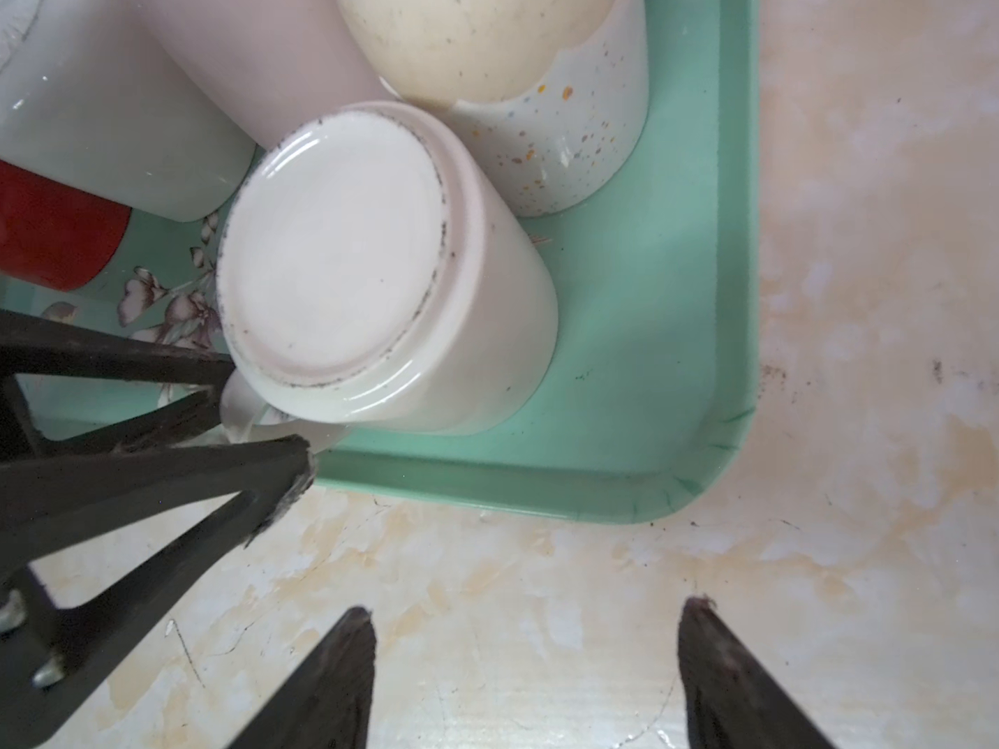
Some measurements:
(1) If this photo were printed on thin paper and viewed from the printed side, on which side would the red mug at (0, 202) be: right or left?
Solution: Left.
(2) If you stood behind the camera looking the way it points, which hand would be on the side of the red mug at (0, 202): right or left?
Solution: Left.
